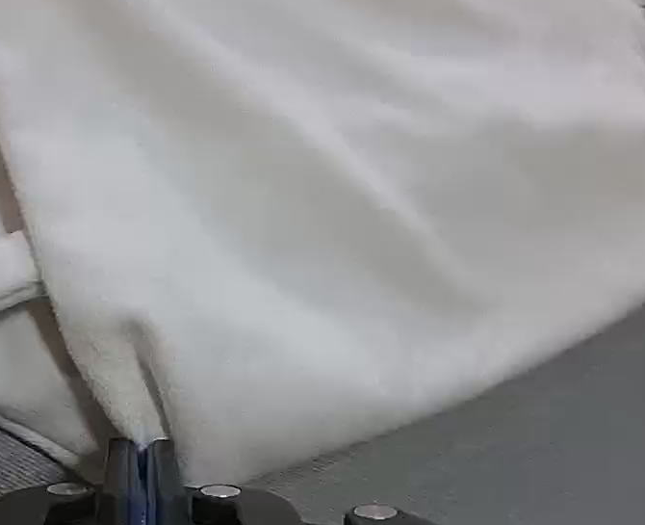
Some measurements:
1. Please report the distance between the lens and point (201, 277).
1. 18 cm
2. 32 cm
1. 18 cm
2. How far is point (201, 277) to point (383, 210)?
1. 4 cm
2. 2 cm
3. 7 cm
3. 7 cm
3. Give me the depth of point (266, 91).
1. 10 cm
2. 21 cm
2. 21 cm
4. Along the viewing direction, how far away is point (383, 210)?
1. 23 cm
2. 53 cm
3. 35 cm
1. 23 cm
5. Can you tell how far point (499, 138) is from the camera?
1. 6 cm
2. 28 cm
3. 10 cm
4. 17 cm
2. 28 cm
